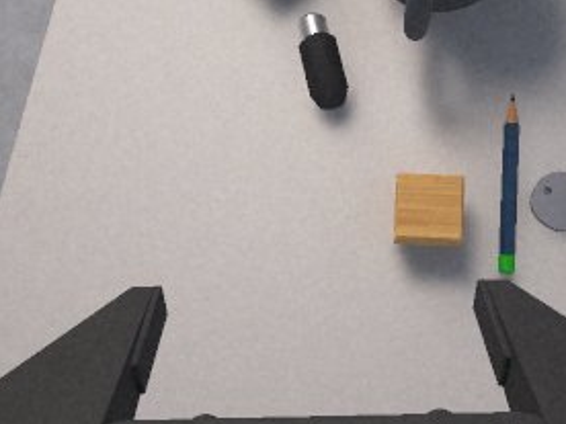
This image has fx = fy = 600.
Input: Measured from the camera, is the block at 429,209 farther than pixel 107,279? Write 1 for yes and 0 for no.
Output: 0
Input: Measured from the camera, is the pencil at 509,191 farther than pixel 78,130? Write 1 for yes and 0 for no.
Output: 0
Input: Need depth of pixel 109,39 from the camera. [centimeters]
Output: 32.1 cm
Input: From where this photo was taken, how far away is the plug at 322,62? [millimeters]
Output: 280 mm
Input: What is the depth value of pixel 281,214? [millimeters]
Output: 292 mm
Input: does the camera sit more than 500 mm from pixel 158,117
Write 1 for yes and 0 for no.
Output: 0
